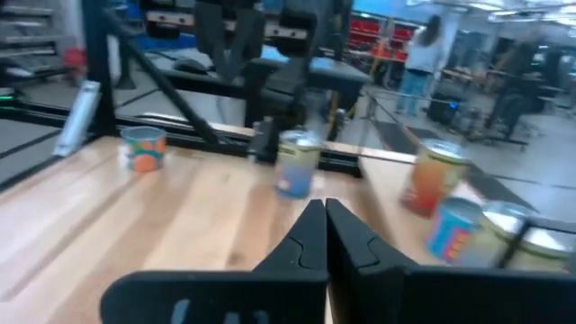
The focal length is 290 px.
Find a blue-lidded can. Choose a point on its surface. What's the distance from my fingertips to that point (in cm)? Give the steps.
Where the fingertips would meet: at (319, 214), depth ≈ 10.9 cm
Blue-lidded can: at (301, 143), depth ≈ 46.6 cm
Forward = object depth − fingertip depth = 46.6 − 10.9 = 35.7 cm
Right of the fingertips ≈ 0.5 cm
Down from the fingertips ≈ -5.2 cm
Total distance = √(forward² + right² + down²) = √(35.7² + 0.5² + (-5.2)²) = 36.1 cm
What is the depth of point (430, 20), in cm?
378.5
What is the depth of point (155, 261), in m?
0.33
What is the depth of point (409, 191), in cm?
43.1
